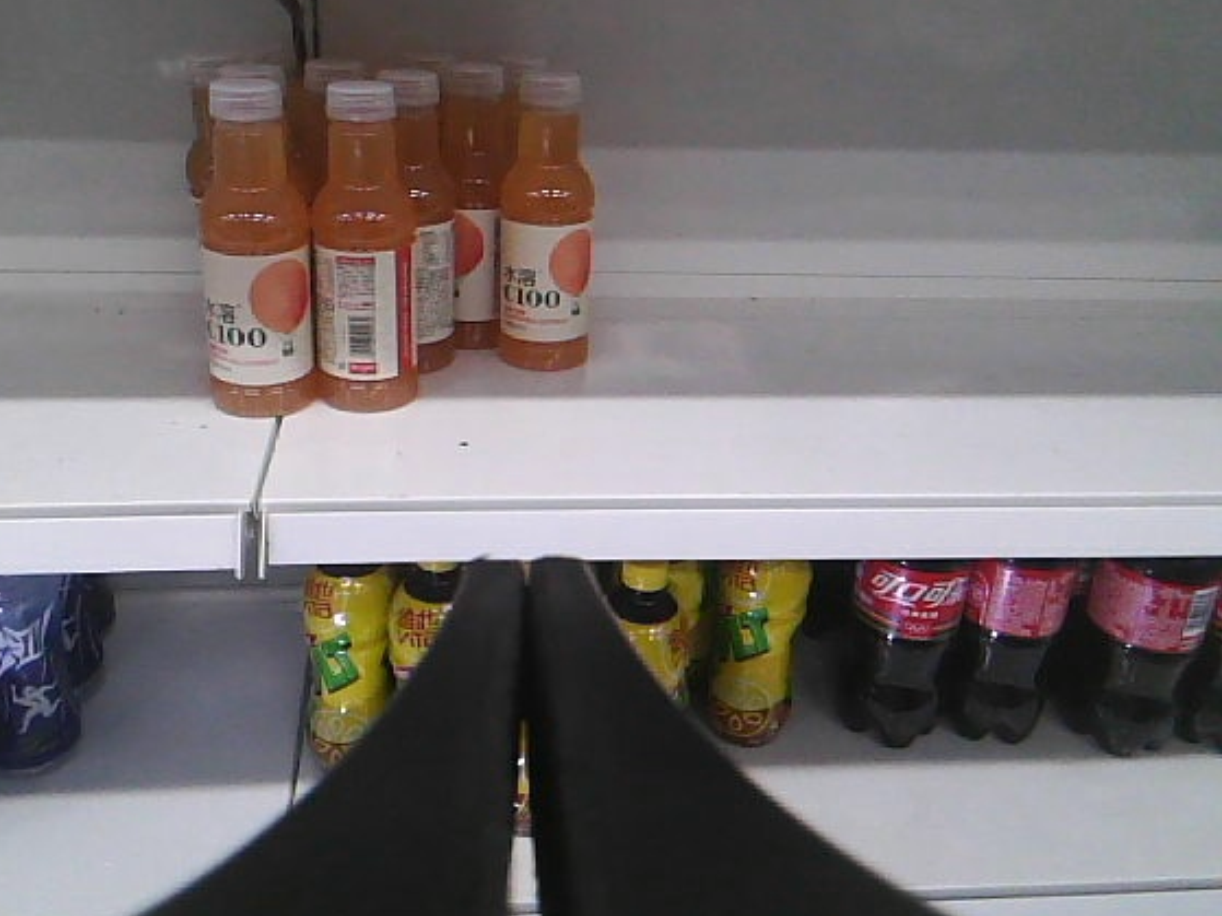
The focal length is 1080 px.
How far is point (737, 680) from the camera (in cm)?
81.1
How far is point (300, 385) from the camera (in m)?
0.670
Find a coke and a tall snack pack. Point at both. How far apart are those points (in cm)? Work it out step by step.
Coke: pixel (910, 600), depth ≈ 78.2 cm
Tall snack pack: pixel (759, 608), depth ≈ 78.2 cm
Offset in the image plane ≈ 10.8 cm
Depth offset = 78.2 - 78.2 = 0.0 cm
Distance = √(offset in the image plane² + depth offset²) = √(10.8² + 0.0²) = 10.8 cm
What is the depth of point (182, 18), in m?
0.793
